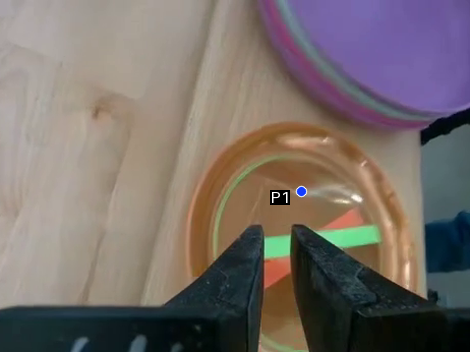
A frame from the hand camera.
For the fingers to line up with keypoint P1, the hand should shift 2.5 cm right.
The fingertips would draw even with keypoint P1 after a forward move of 10.6 cm.
